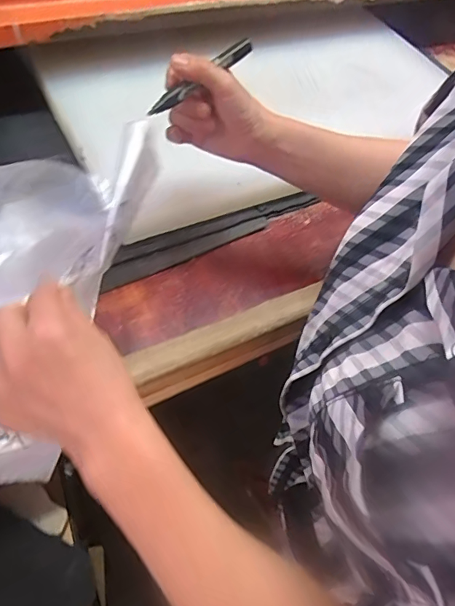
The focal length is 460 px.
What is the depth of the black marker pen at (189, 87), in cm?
41.8
